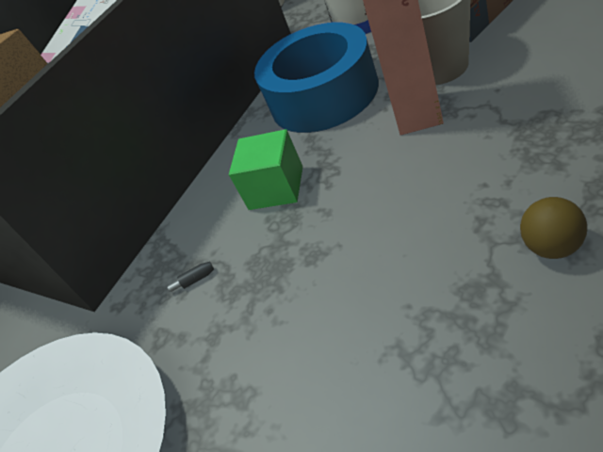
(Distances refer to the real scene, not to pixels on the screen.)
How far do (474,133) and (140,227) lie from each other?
0.975ft

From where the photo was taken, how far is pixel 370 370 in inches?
15.14

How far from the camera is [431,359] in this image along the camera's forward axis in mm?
376

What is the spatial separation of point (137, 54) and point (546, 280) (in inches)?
14.34

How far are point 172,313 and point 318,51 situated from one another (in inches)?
12.09

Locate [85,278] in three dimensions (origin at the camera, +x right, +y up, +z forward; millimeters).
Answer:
(-176, -42, 493)

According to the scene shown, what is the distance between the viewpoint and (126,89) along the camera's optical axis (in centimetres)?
50.3

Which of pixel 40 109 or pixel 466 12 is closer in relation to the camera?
pixel 40 109

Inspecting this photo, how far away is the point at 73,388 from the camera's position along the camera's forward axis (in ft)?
1.472

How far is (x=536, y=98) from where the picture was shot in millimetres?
506

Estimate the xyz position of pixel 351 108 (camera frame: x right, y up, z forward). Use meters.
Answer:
(0.047, 0.109, 0.564)

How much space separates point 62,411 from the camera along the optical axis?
1.441ft

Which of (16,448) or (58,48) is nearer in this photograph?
(16,448)

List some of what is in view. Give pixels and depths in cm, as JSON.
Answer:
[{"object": "block", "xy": [267, 169], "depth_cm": 49.0}, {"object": "plug", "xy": [192, 276], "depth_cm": 48.2}, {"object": "ball", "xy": [553, 228], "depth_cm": 36.9}]

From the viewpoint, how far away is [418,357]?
0.380 meters

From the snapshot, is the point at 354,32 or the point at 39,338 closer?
the point at 39,338

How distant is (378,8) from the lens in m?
0.446

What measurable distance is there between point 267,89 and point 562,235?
30.2 centimetres
